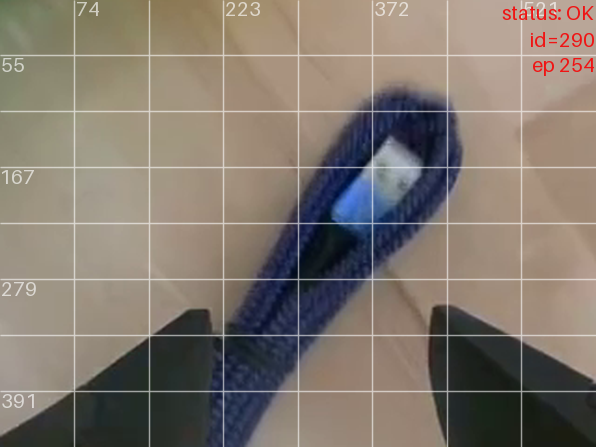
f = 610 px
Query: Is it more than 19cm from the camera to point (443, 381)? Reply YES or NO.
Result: NO
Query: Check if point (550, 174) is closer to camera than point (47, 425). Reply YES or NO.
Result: NO
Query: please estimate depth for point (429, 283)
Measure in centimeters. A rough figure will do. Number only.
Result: 16
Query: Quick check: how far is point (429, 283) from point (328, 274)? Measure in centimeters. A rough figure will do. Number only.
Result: 3
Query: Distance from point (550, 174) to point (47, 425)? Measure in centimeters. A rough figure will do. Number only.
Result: 14
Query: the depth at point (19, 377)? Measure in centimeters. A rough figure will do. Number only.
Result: 15
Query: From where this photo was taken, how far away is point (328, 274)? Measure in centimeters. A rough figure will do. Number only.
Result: 15
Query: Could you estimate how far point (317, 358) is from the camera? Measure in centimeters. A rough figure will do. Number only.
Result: 16
